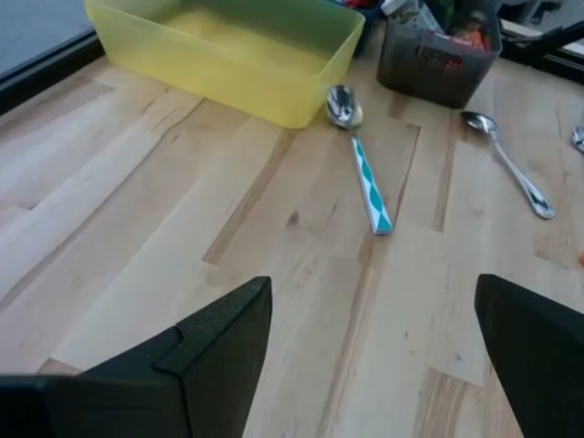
Report the horizontal and vertical correction that brings the gripper in line with the dark bin at (x=432, y=68). I need it in metres. Reply in plain English.
The sideways and vertical offset from the gripper's axis to the dark bin at (x=432, y=68) is 0.098 m right and 0.068 m up.
Ignoring left-right and up-down, how far ahead of the fingers along the gripper's axis is the teal-and-white patterned handle (metres)? Reply in plain English.
For the fingertips to be even with the teal-and-white patterned handle, the arm must advance 0.235 m.
Along the tool's pointing axis, how far past the tip is the dark bin at (x=432, y=68) (metres)? Reply in plain English.
The forward offset of the dark bin at (x=432, y=68) from the gripper's fingertips along the gripper's axis is 0.408 m.
